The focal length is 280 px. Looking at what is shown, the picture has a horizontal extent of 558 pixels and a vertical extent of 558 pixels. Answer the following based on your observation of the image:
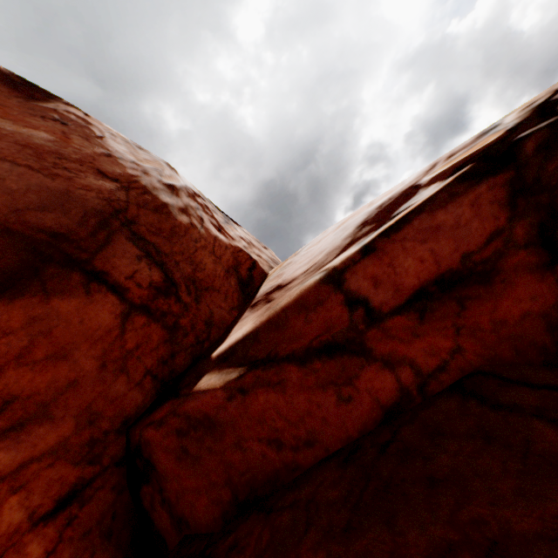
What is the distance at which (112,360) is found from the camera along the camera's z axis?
4586 millimetres

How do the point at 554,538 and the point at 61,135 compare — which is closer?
the point at 554,538

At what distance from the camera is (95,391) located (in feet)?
14.3

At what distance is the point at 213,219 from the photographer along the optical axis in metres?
8.20

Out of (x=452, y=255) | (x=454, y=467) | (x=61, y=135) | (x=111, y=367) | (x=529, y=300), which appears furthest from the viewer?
(x=61, y=135)

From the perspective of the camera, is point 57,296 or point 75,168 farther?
point 75,168

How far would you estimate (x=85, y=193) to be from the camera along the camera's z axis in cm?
491

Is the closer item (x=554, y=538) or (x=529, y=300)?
(x=554, y=538)

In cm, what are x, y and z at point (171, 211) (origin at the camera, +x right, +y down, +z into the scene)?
(-249, -156, 644)

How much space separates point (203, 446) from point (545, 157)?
5905 mm

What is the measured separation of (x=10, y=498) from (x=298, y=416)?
3.63 meters

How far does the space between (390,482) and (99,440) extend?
4.22 m

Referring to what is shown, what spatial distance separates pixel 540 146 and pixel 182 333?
6.33 meters

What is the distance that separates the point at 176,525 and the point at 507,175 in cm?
666

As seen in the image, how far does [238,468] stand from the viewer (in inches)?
141

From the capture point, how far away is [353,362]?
372cm

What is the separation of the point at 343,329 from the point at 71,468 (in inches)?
170

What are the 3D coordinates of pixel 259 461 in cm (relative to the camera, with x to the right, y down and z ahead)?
(-25, 232, 354)

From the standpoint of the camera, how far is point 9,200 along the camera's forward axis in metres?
4.35

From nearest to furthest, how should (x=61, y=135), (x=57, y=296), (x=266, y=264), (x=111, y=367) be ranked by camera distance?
(x=57, y=296) → (x=111, y=367) → (x=61, y=135) → (x=266, y=264)

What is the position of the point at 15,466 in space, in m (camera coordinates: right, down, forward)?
(-3.30, 2.35, 3.49)

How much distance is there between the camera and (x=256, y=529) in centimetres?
298

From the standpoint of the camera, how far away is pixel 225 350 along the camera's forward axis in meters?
4.99
